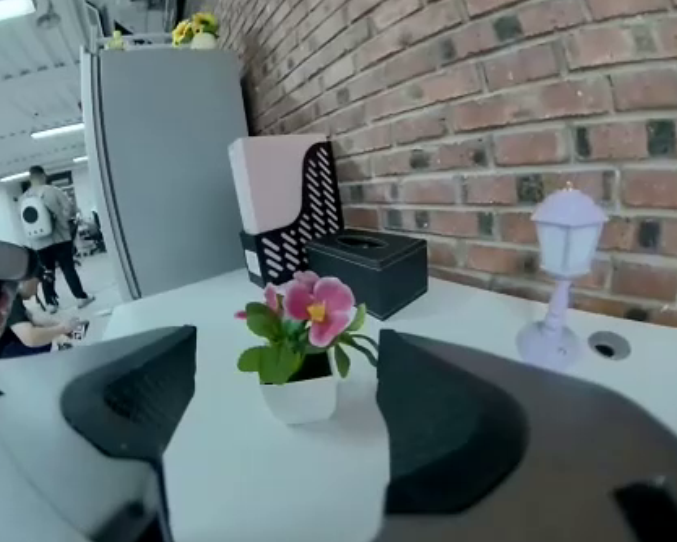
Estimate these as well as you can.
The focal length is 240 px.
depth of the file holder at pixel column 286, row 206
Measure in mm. 524 mm
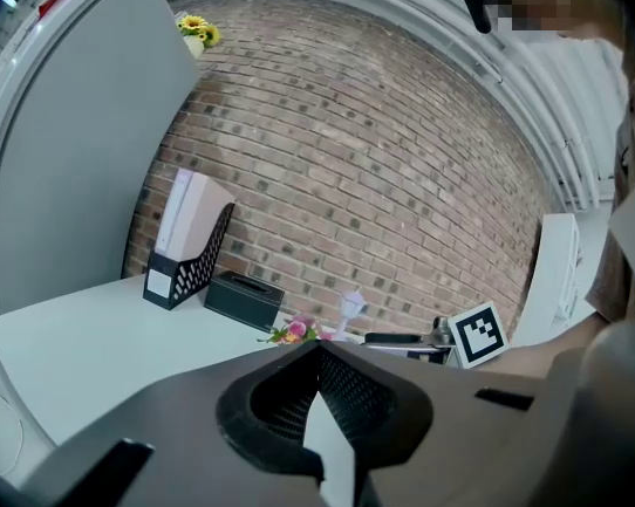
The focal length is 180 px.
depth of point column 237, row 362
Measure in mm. 77 mm
